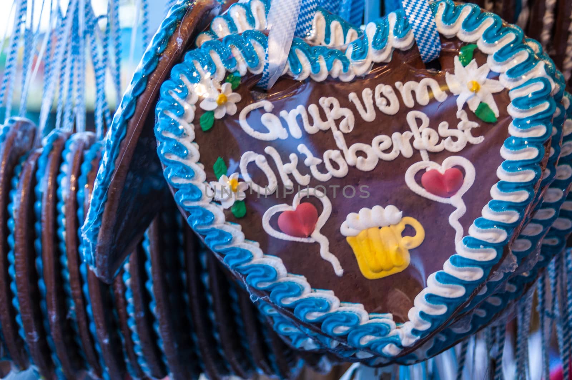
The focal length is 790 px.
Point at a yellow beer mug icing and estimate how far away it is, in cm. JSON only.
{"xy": [381, 240], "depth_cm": 37.9}
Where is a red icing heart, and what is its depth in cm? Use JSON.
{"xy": [443, 182], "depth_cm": 37.5}
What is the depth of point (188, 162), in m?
0.37
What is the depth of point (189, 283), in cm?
44.1
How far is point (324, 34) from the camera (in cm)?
38.6
